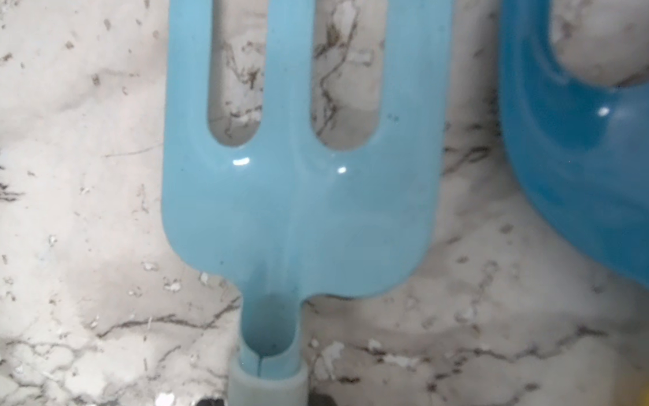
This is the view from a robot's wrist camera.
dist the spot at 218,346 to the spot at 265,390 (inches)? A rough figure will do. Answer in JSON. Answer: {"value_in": 1}
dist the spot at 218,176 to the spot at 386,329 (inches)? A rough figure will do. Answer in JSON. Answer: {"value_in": 2}
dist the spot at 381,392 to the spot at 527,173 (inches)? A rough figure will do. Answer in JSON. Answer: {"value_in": 2}
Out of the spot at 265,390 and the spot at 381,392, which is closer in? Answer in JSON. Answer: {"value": "spot at 265,390"}
